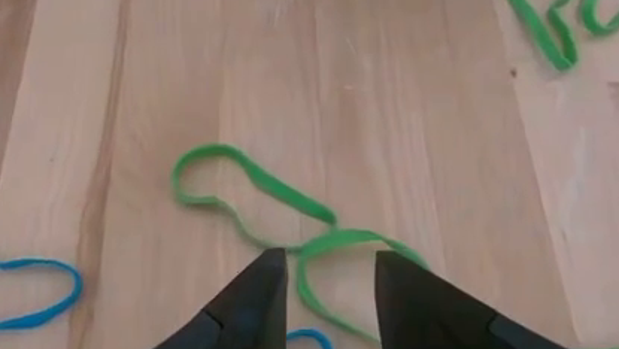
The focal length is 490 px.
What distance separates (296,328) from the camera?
7.24 inches

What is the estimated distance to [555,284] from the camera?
198 millimetres

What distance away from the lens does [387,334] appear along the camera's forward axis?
0.313 ft

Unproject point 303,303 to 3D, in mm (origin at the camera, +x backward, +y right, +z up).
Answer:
(-188, -3, -50)

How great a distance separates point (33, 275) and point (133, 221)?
4.3 cm

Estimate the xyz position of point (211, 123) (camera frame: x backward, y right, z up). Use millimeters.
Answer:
(-217, -45, 23)

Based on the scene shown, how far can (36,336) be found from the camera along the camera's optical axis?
17.6 centimetres

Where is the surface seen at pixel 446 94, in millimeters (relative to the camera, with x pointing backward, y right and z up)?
(-231, 64, 37)

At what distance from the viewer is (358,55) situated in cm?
23.7

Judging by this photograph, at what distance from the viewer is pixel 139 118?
0.216 m

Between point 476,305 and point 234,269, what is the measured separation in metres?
0.127

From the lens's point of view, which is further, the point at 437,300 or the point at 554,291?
the point at 554,291

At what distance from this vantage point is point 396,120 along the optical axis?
22.4 cm

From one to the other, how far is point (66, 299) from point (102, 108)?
0.086 m

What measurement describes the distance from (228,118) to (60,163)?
7.5cm

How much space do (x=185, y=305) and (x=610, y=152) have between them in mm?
198

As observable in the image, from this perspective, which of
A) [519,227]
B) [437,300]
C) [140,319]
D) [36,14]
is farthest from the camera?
[36,14]

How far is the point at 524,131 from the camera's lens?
22.6 centimetres

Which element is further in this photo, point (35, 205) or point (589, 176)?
point (589, 176)

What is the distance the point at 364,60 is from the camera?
236mm

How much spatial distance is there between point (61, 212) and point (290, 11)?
0.472 ft

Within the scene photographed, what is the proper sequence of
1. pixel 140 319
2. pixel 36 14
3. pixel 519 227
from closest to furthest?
pixel 140 319, pixel 519 227, pixel 36 14

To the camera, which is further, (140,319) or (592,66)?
(592,66)
